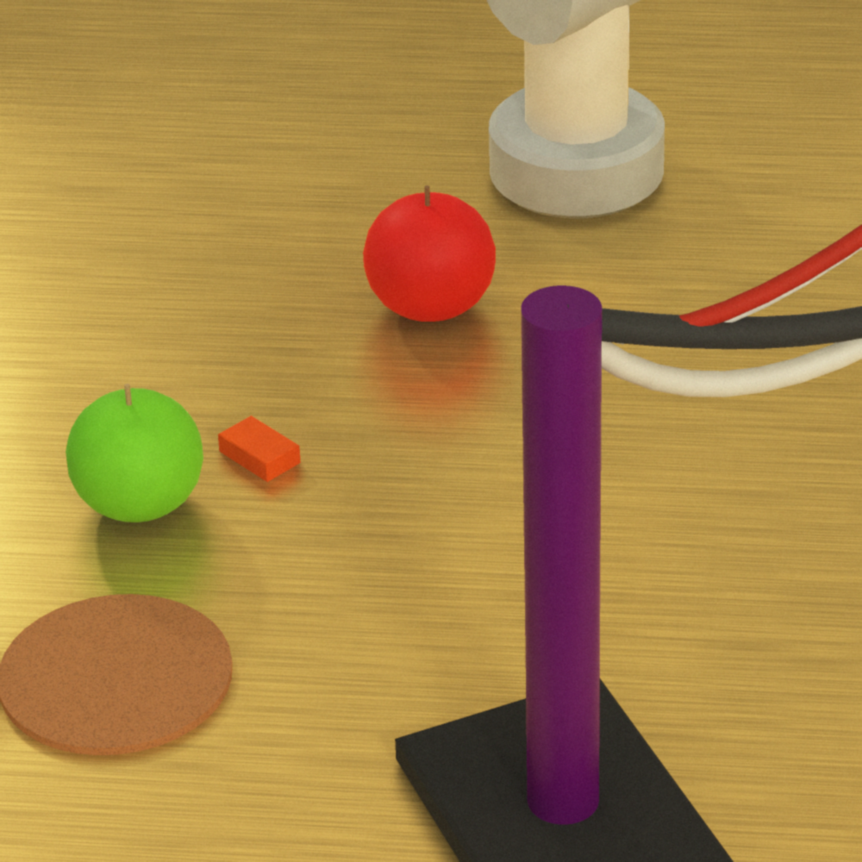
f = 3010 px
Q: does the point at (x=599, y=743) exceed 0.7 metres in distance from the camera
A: yes
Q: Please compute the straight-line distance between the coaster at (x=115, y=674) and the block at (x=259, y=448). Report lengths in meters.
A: 0.16 metres
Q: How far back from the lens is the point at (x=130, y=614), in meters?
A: 1.28 metres
